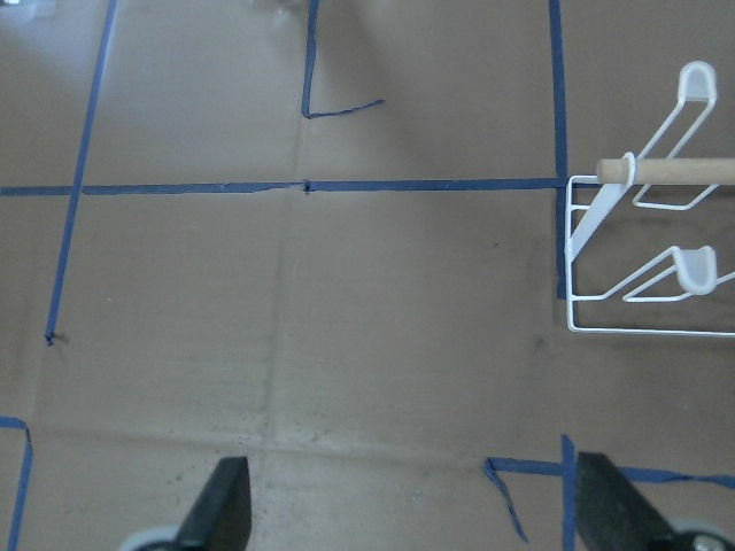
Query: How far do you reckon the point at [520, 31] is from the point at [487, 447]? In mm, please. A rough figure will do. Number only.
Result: 384
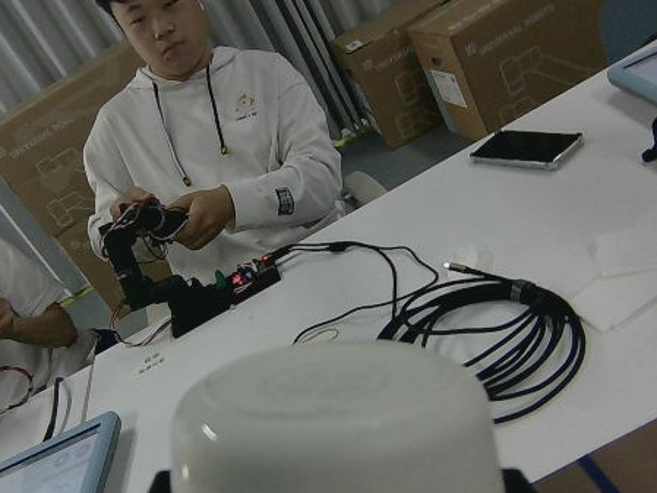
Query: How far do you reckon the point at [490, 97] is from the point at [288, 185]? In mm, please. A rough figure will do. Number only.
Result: 1472
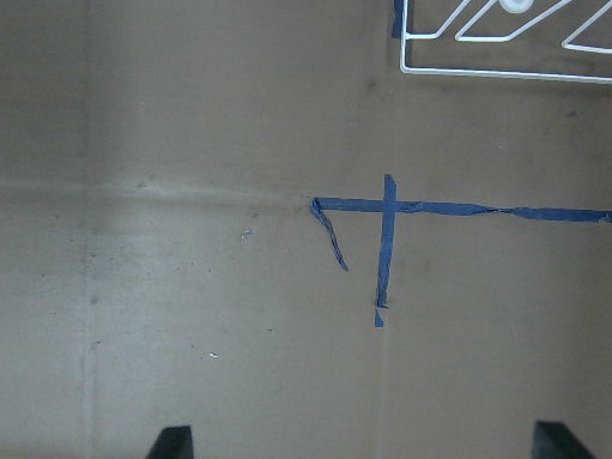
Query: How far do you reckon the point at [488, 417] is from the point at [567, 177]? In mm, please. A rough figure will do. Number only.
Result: 213
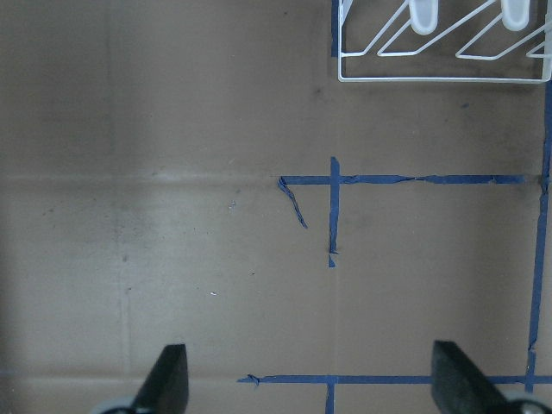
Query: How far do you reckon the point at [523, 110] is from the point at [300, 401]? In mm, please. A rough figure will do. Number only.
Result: 426
